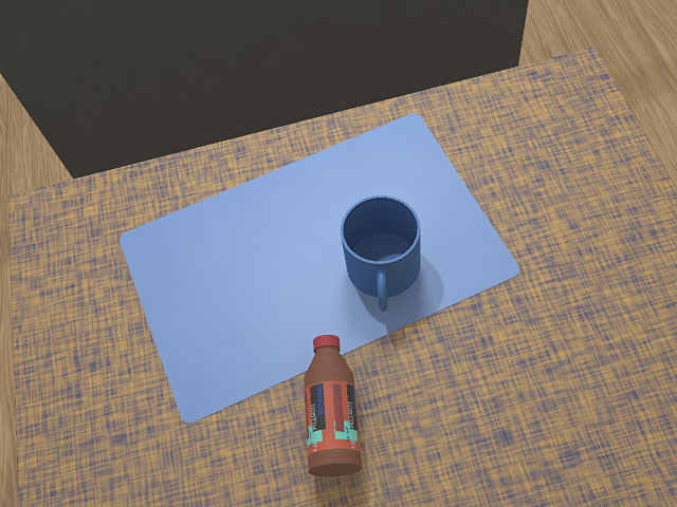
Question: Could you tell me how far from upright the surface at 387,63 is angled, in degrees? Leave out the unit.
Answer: 0

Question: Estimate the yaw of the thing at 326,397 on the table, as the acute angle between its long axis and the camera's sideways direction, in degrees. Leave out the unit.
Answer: 86

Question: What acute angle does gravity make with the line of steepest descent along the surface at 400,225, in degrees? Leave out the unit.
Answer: 0

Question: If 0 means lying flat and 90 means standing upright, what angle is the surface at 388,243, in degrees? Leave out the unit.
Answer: 0

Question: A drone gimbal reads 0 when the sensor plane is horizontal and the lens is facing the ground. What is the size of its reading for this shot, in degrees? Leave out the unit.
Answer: 30

